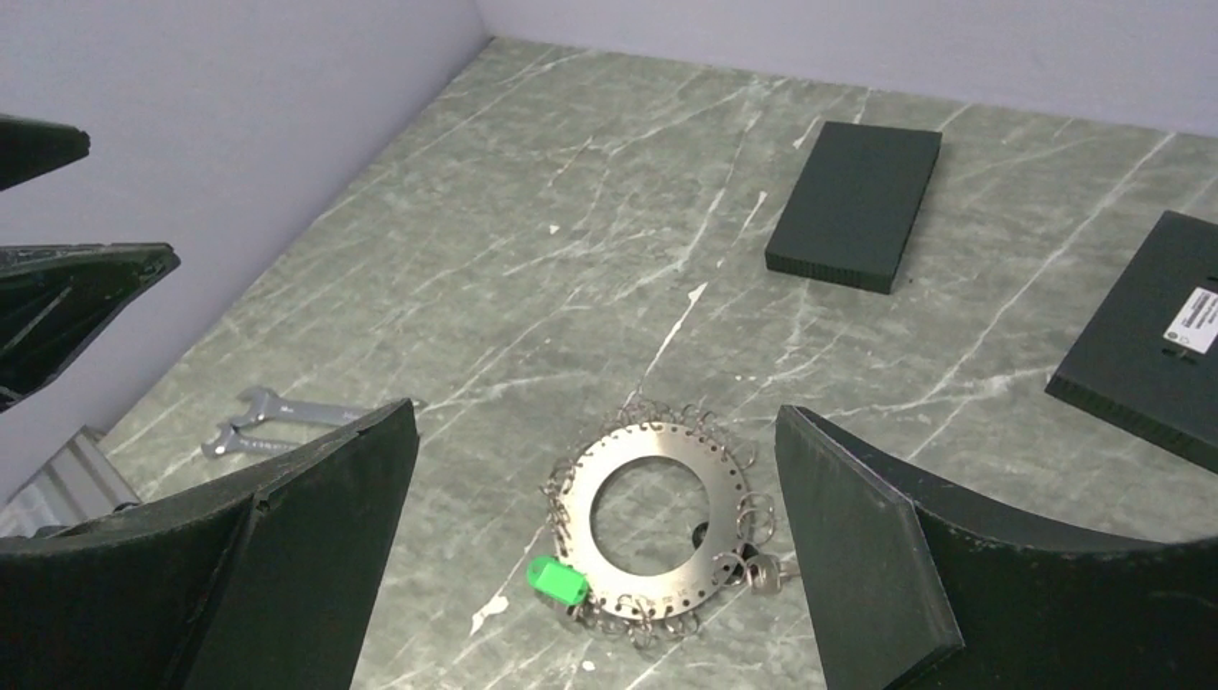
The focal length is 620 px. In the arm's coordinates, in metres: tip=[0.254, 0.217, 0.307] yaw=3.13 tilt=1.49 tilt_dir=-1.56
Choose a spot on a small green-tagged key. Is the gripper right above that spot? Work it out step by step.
Small green-tagged key: pixel (556, 578)
Where the gripper would land: (755, 642)
Error right in the image: about -0.127 m
Error up in the image: about 0.043 m
Image right, in the arm's axes = (cos(yaw), sin(yaw)) = (cos(3.13), sin(3.13)) = (-1.000, 0.012)
Image up, in the arm's axes = (-sin(yaw), cos(yaw)) = (-0.012, -1.000)
Move = error right * image right + error up * image up = -0.127 * (-1.000, 0.012) + 0.043 * (-0.012, -1.000) = (0.126, -0.045) m
Target = tip + move = (0.254, 0.217) + (0.126, -0.045) = (0.380, 0.172) m
Length of the move = sqrt(0.126^2 + (-0.045)^2) = 0.134 m
Lined up (within 0.02 m)? 0.134 >= 0.02, so no
